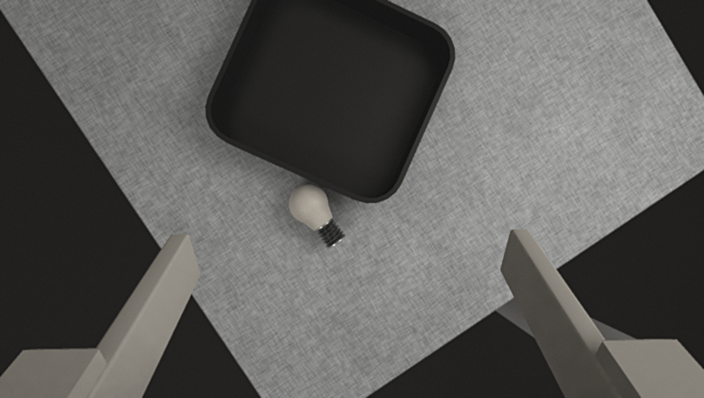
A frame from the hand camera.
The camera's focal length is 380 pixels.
How far does the camera sit from the bulb seen at x=315, y=213?
A) 40.2 centimeters
B) 67.9 centimeters
C) 114.7 centimeters

A)

Depth reading at the tray seen at x=332, y=90?
A) 27.3 centimeters
B) 10.7 centimeters
C) 17.1 centimeters
D) 43.8 centimeters

D)

Okay, point x=63, y=41 versus point x=669, y=215: which one's closer to the camera?
A) point x=669, y=215
B) point x=63, y=41

B)

Estimate the camera's range to point x=647, y=152.
A) 46.3 centimeters
B) 23.8 centimeters
C) 12.2 centimeters
D) 90.1 centimeters

A)

